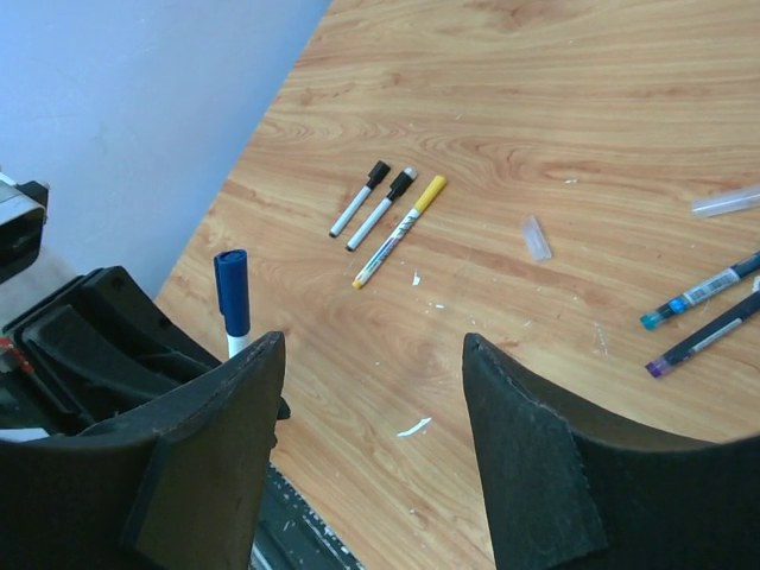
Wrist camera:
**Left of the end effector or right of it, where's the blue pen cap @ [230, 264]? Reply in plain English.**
Left, judging by the image.

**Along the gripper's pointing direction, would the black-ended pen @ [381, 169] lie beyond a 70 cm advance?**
No

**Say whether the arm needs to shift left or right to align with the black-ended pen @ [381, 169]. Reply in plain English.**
Right, as far as I can tell.

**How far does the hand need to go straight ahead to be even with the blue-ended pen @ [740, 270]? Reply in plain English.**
Roughly 10.4 cm ahead of the tips.

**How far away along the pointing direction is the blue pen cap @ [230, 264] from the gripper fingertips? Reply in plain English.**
Estimated 4.2 cm.

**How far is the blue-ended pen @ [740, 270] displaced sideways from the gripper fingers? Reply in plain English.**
Approximately 22.8 cm right.

